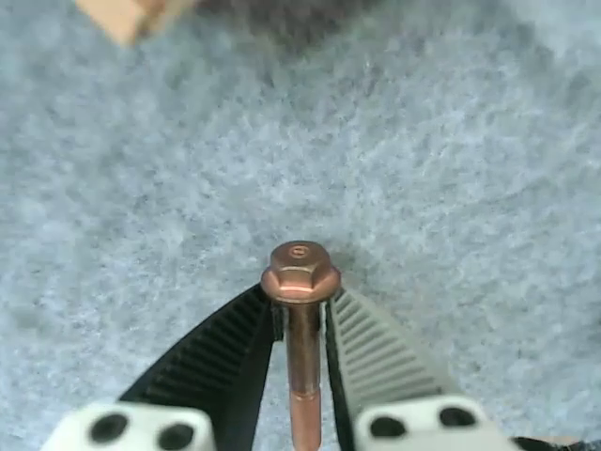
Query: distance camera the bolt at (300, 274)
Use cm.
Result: 10.8
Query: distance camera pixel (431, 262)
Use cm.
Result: 12.7
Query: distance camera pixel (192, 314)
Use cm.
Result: 13.9
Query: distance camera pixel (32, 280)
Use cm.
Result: 13.1
